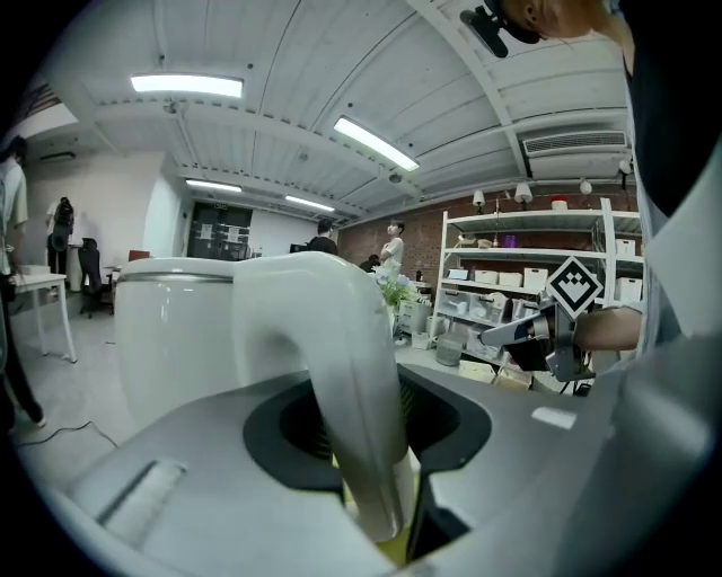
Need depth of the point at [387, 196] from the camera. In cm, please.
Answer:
~373.9 cm
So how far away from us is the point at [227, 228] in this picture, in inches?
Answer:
~152.5 in
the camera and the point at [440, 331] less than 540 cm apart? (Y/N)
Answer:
Y
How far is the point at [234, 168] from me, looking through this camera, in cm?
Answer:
~260.1 cm
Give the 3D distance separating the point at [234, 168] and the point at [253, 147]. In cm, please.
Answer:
~101.6 cm
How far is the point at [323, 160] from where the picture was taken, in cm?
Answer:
~254.2 cm
